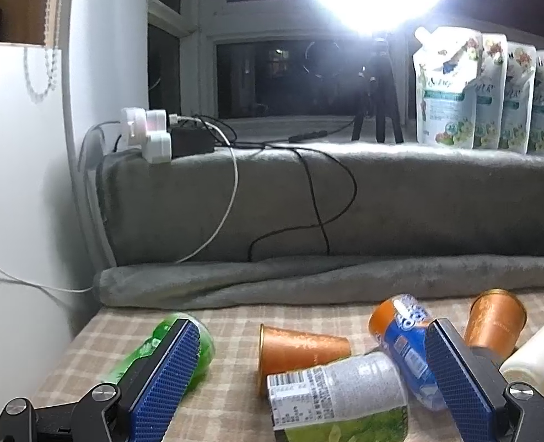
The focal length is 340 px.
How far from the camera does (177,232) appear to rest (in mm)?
479

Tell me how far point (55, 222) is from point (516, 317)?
60.6 centimetres

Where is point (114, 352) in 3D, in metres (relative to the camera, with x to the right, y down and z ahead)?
(-0.197, 0.157, 0.363)

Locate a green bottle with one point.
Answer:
(205, 349)

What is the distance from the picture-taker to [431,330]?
0.336 ft

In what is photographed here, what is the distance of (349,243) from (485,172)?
0.226m

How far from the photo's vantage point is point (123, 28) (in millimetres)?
565

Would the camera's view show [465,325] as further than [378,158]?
No

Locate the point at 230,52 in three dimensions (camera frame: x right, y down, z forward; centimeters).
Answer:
(-16.3, -60.7, 112.1)

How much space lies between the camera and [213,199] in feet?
1.504

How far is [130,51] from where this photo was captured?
0.608 meters

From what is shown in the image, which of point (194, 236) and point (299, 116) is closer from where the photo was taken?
point (194, 236)

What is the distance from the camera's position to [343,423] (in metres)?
0.195

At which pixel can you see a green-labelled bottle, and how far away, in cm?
(339,409), 20.0 cm

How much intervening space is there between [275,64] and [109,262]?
3.050ft

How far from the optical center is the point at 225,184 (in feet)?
1.479

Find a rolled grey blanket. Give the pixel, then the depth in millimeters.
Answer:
[353,274], 434 millimeters

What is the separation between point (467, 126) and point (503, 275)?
0.261 m

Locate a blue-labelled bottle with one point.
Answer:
(405, 351)

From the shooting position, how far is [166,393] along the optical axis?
8.8cm

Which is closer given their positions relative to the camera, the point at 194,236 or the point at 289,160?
the point at 289,160
